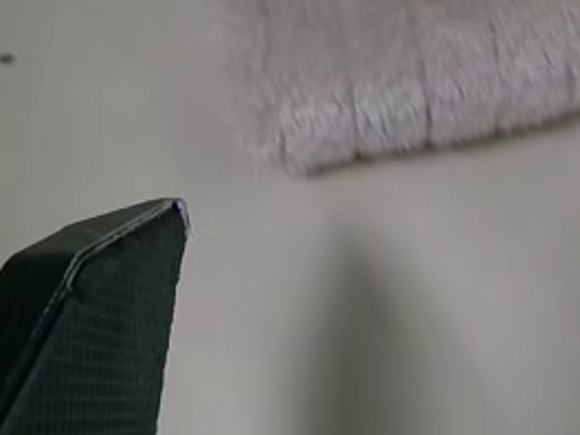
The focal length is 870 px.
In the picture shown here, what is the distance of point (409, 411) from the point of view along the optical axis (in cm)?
12.7

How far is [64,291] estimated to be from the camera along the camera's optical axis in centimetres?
7.3

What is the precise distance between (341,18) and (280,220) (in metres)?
0.04

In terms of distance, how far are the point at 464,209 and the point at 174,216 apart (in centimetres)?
5.7

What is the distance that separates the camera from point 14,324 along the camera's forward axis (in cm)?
7.0

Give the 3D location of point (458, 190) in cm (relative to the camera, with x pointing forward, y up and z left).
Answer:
(14.2, 0.5, -2.8)

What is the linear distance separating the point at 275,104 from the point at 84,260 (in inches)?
3.06

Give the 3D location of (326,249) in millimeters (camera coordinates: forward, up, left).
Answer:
(139, -5, -6)

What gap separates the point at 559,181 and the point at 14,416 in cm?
10.1

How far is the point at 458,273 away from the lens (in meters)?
0.14

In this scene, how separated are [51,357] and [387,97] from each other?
0.09m

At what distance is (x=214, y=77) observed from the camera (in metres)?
0.15

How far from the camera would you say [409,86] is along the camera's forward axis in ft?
0.49

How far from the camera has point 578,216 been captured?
0.14m

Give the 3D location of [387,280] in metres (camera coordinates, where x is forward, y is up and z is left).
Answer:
(0.136, -0.010, -0.016)

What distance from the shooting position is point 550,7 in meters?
0.15

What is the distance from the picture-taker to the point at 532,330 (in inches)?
5.11
